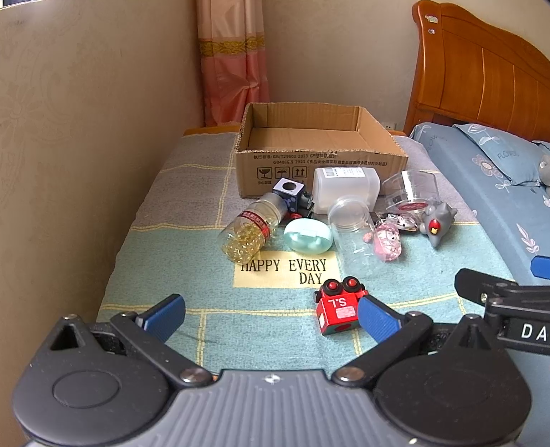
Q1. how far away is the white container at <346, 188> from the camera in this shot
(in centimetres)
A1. 33.0 centimetres.

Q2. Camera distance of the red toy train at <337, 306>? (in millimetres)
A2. 232 millimetres.

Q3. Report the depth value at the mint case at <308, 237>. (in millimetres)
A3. 307 millimetres.

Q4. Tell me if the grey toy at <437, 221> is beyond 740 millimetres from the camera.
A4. Nope.

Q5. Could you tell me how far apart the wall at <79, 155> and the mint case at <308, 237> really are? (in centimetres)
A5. 34.0 centimetres.

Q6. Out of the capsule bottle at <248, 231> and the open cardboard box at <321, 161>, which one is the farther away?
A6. The open cardboard box.

